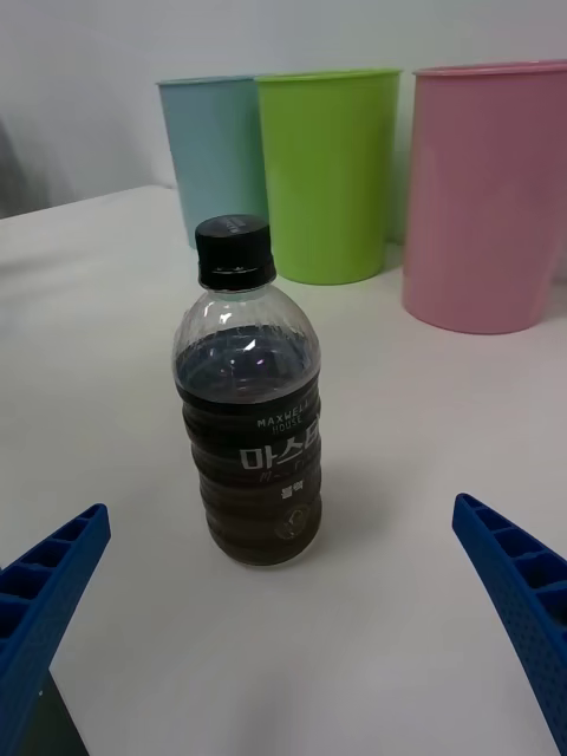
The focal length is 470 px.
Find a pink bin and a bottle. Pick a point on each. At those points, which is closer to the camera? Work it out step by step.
Pink bin: at (487, 227), depth ≈ 40.2 cm
Bottle: at (247, 373), depth ≈ 19.0 cm
Depths: 19.0 < 40.2
Closer: bottle
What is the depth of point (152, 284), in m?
0.611
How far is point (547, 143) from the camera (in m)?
0.358
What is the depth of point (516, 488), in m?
0.297
